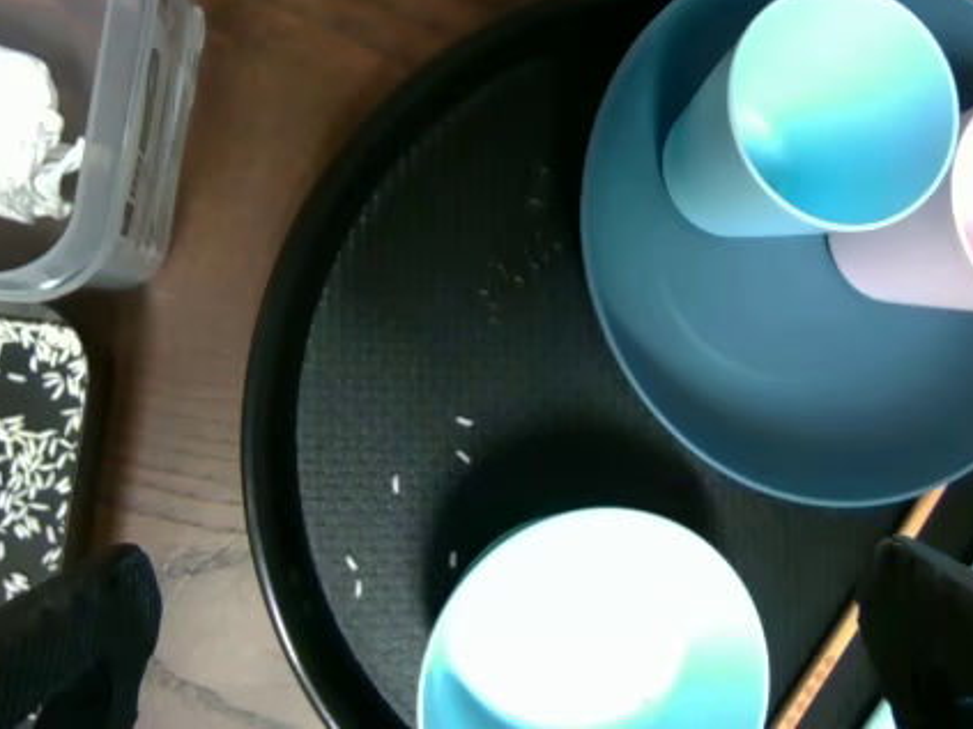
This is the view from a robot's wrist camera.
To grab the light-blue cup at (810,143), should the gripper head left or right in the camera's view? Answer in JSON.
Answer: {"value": "right"}
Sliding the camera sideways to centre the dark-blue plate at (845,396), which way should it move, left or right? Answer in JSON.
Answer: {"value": "right"}
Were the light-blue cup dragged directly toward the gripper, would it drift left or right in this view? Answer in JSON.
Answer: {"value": "left"}
